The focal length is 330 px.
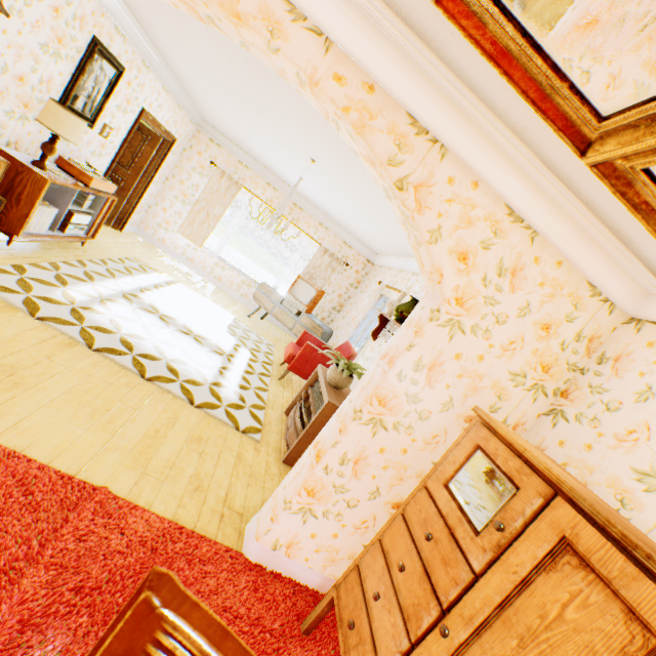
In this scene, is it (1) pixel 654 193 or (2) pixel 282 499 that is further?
(2) pixel 282 499

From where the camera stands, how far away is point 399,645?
1512 mm

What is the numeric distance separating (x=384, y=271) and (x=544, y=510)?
22.4ft

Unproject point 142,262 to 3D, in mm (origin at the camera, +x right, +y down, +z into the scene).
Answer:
(-3730, -1312, 6613)

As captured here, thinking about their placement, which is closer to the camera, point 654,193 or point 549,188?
point 654,193

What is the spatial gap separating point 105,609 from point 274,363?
189 inches

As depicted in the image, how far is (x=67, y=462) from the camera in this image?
7.11 feet

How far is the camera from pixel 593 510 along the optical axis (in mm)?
1186

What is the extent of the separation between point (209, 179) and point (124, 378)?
20.8 ft

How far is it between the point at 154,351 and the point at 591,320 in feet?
14.0

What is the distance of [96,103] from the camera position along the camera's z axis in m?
4.66

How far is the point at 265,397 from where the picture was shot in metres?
4.80

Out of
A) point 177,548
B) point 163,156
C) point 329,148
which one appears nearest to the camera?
point 177,548

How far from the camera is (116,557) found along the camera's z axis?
1.85 meters

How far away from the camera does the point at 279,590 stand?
2.30 meters

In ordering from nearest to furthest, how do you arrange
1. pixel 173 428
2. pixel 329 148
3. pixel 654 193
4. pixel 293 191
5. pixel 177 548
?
pixel 654 193 → pixel 177 548 → pixel 173 428 → pixel 329 148 → pixel 293 191

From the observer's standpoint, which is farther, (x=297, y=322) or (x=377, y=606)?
(x=297, y=322)

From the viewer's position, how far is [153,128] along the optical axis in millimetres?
6375

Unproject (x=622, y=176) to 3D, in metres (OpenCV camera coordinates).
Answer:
(1.37, -0.70, 1.53)

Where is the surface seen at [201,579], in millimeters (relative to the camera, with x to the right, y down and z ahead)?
(-789, 1569, 2045)

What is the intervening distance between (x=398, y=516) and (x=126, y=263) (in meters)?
6.10

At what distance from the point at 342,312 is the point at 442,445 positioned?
673 cm

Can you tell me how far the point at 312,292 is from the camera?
767 cm
